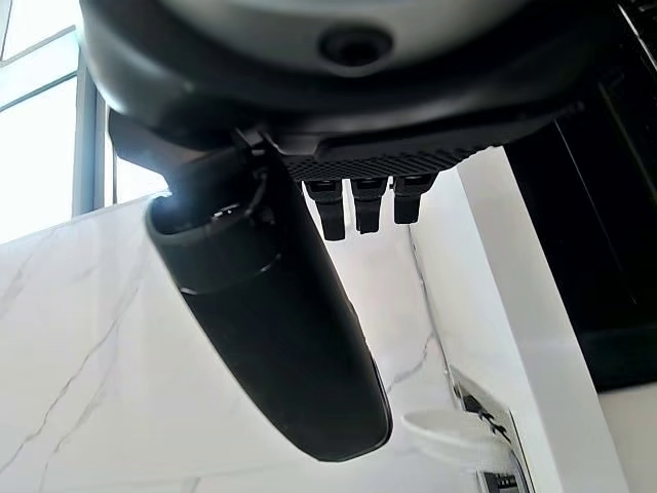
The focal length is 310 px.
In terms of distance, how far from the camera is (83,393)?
88.3cm

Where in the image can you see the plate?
(453, 437)

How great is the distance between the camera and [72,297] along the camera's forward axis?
38.67 inches

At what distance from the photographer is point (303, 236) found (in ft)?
0.231

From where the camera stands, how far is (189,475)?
0.744 metres

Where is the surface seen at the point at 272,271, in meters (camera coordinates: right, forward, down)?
(-0.012, 0.066, 0.003)

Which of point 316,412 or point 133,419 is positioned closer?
point 316,412

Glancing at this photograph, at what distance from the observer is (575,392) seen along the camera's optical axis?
216 millimetres

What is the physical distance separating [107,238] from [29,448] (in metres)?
0.649

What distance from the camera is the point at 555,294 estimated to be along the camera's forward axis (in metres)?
0.230

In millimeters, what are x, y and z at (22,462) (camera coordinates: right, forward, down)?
(-893, 884, 604)

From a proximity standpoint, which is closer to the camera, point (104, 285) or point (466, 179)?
point (466, 179)

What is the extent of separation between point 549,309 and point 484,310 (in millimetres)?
65

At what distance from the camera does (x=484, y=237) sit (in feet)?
0.839

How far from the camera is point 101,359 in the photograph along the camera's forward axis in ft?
2.938

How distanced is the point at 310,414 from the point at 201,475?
85.9 cm

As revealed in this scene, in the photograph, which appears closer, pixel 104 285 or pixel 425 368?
pixel 425 368

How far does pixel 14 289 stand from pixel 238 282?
1.436m
